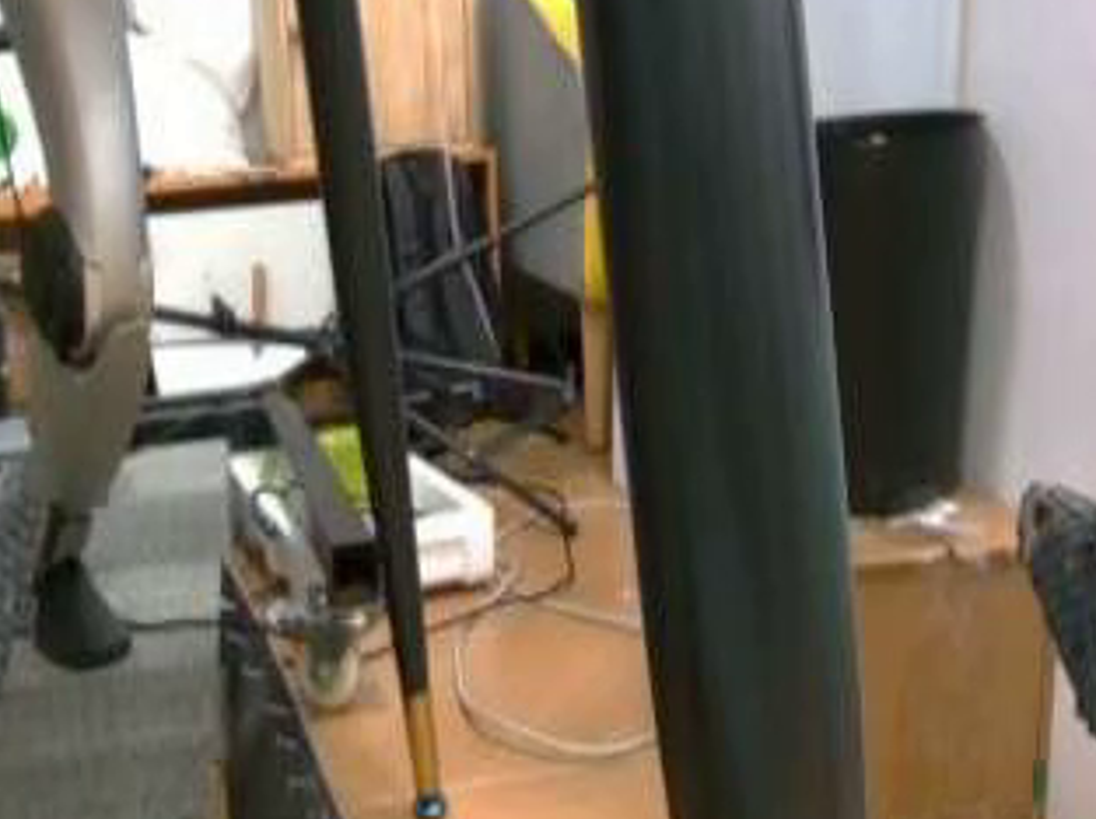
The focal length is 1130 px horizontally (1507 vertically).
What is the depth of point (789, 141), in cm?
24.7
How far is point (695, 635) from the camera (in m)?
0.253
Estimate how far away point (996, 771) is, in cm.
92.7
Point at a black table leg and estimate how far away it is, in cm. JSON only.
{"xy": [698, 446], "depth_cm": 24.6}
